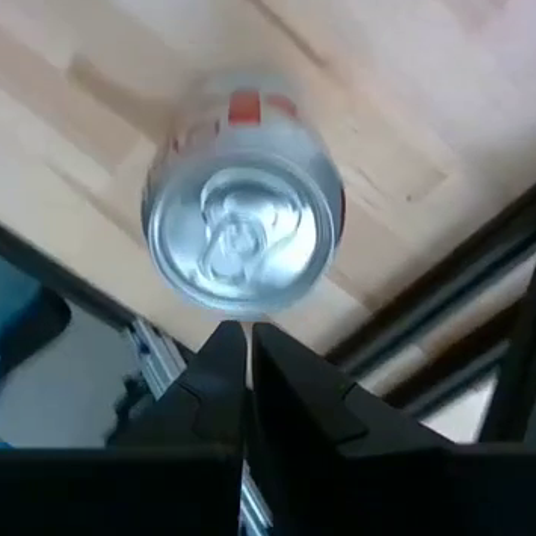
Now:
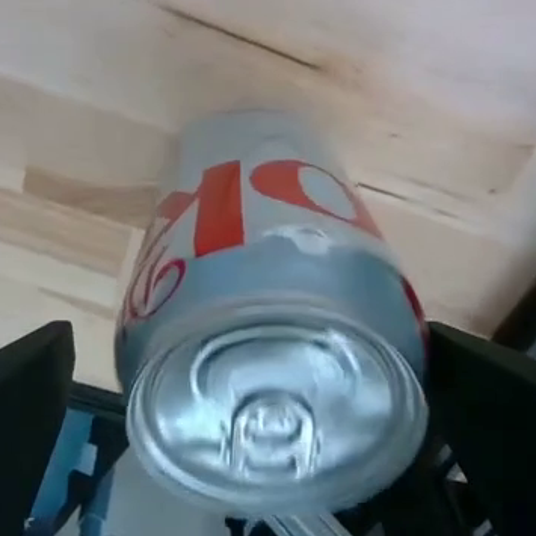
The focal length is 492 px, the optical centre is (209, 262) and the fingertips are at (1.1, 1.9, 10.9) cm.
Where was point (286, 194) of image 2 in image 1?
[288, 111]
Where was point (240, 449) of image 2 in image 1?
[211, 257]
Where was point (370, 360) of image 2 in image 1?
[311, 216]
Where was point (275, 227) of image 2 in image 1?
[279, 121]
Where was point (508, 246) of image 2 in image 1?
[409, 245]
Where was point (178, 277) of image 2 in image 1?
[215, 130]
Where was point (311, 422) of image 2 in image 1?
[263, 248]
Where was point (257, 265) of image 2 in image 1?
[265, 135]
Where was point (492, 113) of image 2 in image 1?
[426, 139]
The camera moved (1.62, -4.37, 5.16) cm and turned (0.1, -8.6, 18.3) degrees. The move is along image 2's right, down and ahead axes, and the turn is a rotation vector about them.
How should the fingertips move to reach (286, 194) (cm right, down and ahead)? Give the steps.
Match in image 1: (288, 111)
Lens distortion: small
Without the rotation = (288, 111) rotated by (-0.1, 8.6, -18.3) degrees = (311, 78)
Parallax in y = 78 - 194 = -116 px
Pixels from centre = 78 - 262 = -184 px
Depth = (focal length × move down - pixels from centre × move ahead) / parallax = (492 × (-4.37) - (-184) × 5.16) / (-116) = (-2150.04 - (-949.44)) / (-116) = -1200.6 / (-116) = 10.3 cm
Right of the camera = (x - centre x) × depth / focal length = (286 - 209) × 10.3 / 492 = 1.6 cm
Down from the camera = (y - centre y) × depth / focal length = (194 - 262) × 10.3 / 492 = -1.4 cm
Offset = (right, down, depth) - fingertips = (1.6, -1.4, 10.3) - (1.1, 1.9, 10.9) = (0.5, -3.3, -0.6) cm
If I closed now, would that point be between the fingertips? no
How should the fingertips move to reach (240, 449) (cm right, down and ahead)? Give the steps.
Match in image 1: (211, 257)
Lens distortion: small
Without the rotation = (211, 257) rotated by (-0.1, 8.6, -18.3) degrees = (283, 246)
Parallax in y = 246 - 449 = -203 px
Pixels from centre = 246 - 262 = -16 px
Depth = (focal length × move down - pixels from centre × move ahead) / parallax = (492 × (-4.37) - (-16) × 5.16) / (-203) = (-2150.04 - (-82.56)) / (-203) = -2067.48 / (-203) = 10.2 cm
Right of the camera = (x - centre x) × depth / focal length = (240 - 209) × 10.2 / 492 = 0.6 cm
Down from the camera = (y - centre y) × depth / focal length = (449 - 262) × 10.2 / 492 = 3.9 cm
Offset = (right, down, depth) - fingertips = (0.6, 3.9, 10.2) - (1.1, 1.9, 10.9) = (-0.5, 2.0, -0.7) cm
If I closed now, would that point be between the fingertips? maybe
